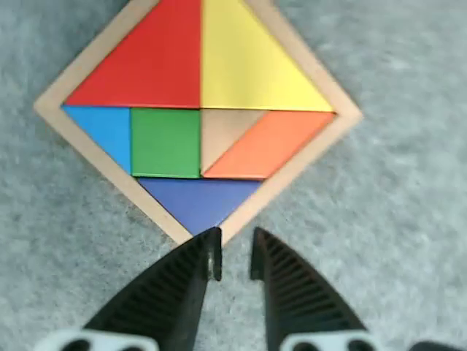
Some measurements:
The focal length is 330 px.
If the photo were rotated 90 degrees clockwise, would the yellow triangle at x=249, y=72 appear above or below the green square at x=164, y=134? Below.
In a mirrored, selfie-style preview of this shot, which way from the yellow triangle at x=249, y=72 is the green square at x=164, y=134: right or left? Right.
